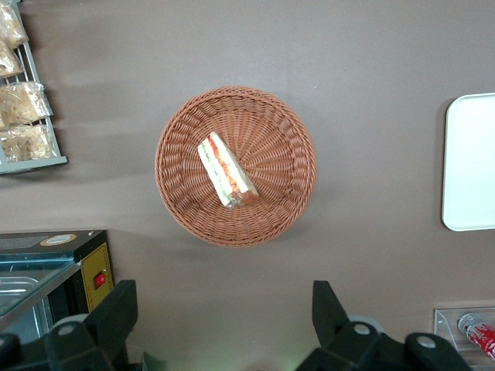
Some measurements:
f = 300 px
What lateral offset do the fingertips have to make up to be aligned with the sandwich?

Left 2.5 centimetres

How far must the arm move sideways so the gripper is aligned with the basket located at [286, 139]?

Right 8.4 centimetres

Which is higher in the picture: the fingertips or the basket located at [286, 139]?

The basket located at [286, 139]

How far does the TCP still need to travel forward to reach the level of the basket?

42.3 centimetres

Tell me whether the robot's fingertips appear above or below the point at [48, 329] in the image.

Above

